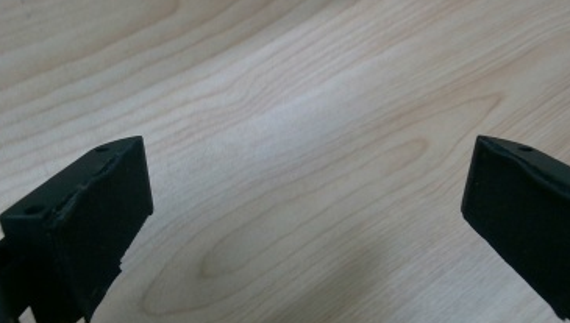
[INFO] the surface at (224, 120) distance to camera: 15 centimetres.
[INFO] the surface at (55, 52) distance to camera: 15 centimetres.
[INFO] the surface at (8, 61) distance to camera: 15 centimetres.
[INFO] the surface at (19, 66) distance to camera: 15 centimetres.
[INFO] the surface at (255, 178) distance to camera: 14 centimetres.
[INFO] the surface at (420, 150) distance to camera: 15 centimetres.
